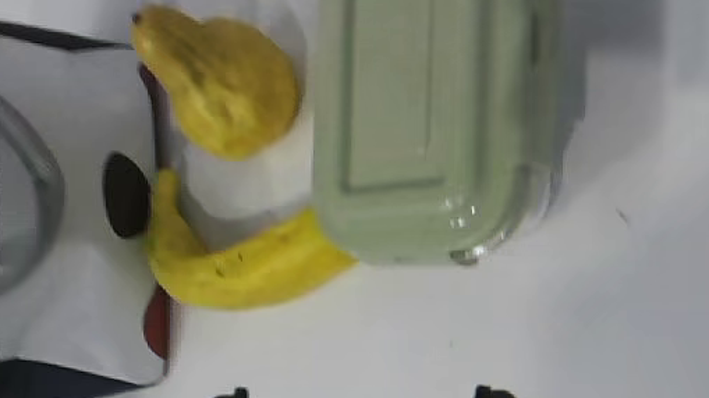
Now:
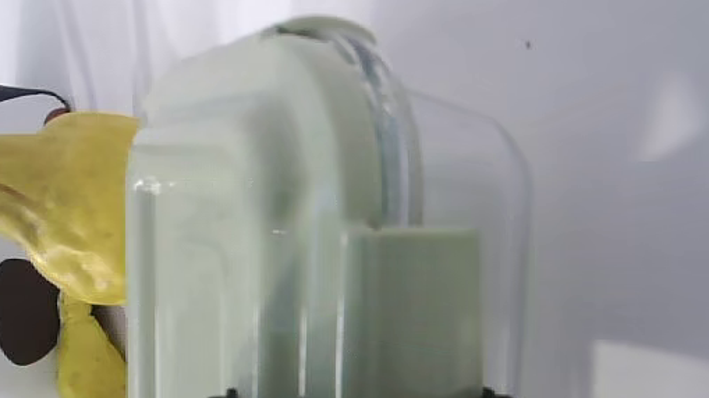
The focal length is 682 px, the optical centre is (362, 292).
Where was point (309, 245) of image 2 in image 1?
out of view
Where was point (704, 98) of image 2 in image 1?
out of view
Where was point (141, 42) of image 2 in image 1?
out of view
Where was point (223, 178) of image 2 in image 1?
out of view
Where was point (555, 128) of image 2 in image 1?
out of view
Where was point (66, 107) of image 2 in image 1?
hidden
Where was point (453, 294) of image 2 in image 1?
out of view
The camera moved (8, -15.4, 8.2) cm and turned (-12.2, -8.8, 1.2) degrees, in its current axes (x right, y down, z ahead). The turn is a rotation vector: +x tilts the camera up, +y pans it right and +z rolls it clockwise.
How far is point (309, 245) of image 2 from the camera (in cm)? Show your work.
In image 1: out of view, so can't triangulate
Depth by eye ≈ 9.6 cm
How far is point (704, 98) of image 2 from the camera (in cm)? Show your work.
In image 1: out of view, so can't triangulate
Depth by eye ≈ 11.5 cm
